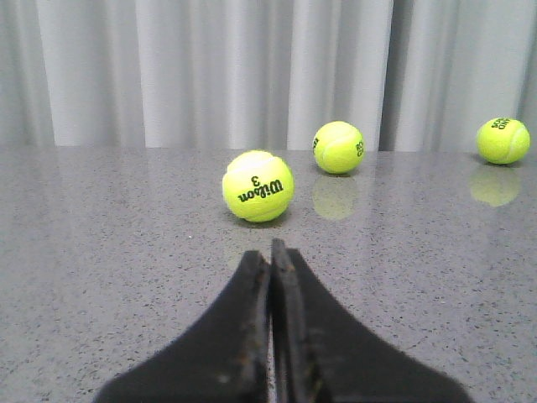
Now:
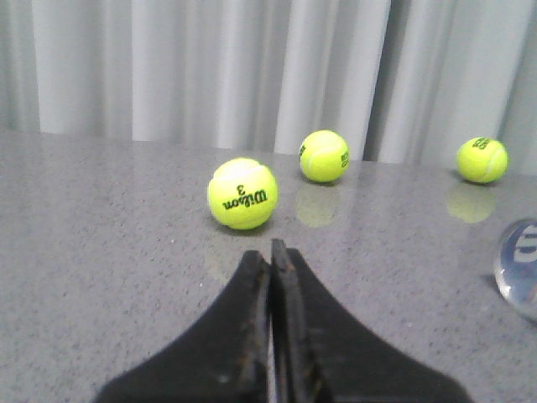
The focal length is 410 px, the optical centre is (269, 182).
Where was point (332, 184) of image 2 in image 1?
[349, 174]
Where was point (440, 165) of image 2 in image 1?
[459, 151]
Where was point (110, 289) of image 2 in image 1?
[130, 284]
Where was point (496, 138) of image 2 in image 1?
[515, 118]
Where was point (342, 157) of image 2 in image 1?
[357, 146]
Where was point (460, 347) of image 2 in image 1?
[498, 321]
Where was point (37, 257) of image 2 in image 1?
[56, 258]
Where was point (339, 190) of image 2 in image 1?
[356, 179]
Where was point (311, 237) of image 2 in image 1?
[332, 225]
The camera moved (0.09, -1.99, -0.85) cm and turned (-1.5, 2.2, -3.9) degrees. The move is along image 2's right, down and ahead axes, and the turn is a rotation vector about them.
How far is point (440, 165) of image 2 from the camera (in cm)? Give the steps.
Match in image 1: (459, 151)
Lens distortion: small
Without the rotation = (459, 151) rotated by (1.5, -2.2, 3.9) degrees = (443, 153)
Disparity in y = 153 - 165 = -12 px
Pixels from centre = 153 - 182 = -29 px
Depth = (focal length * move down - pixels from centre * move ahead) / disparity = (410 * (-1.99) - (-29) * (-0.85)) / (-12) = (-815.9 - 24.65) / (-12) = -840.55 / (-12) = 70.0 cm
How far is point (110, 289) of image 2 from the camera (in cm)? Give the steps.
Match in image 1: (130, 284)
Lens distortion: small
Without the rotation = (130, 284) rotated by (1.5, -2.2, 3.9) degrees = (107, 264)
Disparity in y = 264 - 289 = -25 px
Pixels from centre = 264 - 182 = 82 px
Depth = (focal length * move down - pixels from centre * move ahead) / disparity = (410 * (-1.99) - 82 * (-0.85)) / (-25) = (-815.9 - (-69.7)) / (-25) = -746.2 / (-25) = 29.8 cm
